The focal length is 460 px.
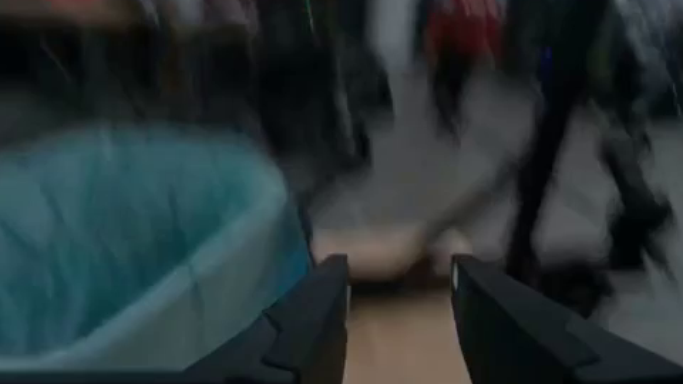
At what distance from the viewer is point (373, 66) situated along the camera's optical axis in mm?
474

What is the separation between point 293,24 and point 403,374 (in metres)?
0.40

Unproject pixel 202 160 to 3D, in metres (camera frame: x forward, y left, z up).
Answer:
(0.357, 0.106, 0.024)

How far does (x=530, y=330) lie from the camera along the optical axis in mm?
67

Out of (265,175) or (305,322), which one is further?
(265,175)

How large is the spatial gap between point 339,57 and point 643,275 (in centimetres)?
68.5

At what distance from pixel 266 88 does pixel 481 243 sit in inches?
19.59

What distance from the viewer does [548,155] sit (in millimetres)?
626

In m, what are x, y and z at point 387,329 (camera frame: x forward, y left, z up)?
(0.602, -0.061, -0.180)

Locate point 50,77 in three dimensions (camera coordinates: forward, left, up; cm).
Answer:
(292.1, 180.5, 71.1)

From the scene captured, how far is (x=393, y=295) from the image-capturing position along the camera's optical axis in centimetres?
66.8

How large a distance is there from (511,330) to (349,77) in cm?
40.8

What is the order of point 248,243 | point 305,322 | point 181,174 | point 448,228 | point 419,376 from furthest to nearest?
point 448,228 → point 419,376 → point 181,174 → point 248,243 → point 305,322

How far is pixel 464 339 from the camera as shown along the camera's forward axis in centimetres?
9.4

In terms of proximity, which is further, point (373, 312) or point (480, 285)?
point (373, 312)

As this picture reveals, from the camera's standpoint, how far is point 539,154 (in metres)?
0.63

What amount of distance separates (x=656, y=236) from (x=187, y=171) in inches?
30.29

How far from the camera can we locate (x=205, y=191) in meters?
0.36

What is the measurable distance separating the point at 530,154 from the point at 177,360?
1.772ft

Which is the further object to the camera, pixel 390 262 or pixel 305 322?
pixel 390 262

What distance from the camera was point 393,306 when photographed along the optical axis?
0.65m

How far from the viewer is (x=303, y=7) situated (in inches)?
17.88

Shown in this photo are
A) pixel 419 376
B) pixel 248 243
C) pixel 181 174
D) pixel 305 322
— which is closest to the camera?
pixel 305 322
